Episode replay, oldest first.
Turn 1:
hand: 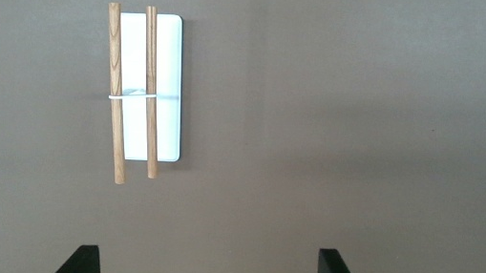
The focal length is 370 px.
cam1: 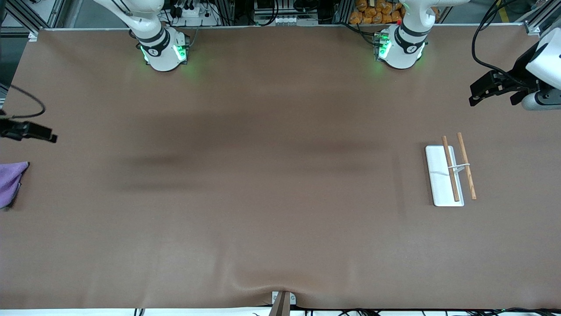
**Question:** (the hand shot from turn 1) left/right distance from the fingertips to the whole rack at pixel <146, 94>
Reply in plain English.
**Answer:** With respect to the gripper tips, the lateral displacement of the whole rack at pixel <146, 94> is 11.0 cm left.

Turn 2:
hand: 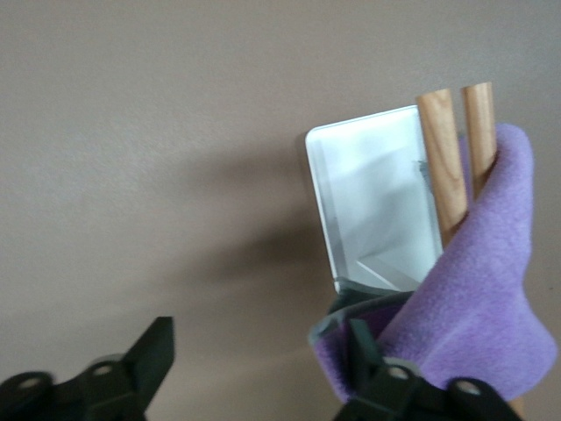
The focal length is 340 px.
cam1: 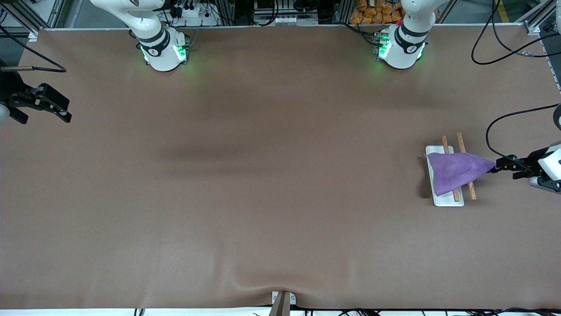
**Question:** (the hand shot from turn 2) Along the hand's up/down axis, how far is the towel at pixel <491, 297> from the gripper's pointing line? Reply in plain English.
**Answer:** Measured in the wrist cam image, the towel at pixel <491, 297>'s vertical distance from the end effector's aim line is 2.5 cm up.

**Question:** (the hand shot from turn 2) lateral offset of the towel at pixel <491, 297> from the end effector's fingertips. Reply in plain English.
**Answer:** Measured sideways from the fingers, the position of the towel at pixel <491, 297> is 10.4 cm right.

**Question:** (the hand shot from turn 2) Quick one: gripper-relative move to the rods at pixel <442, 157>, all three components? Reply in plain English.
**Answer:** The fingertips will meet the rods at pixel <442, 157> after a gripper-frame move of 8.6 cm right, 8.9 cm up and 0.5 cm forward.

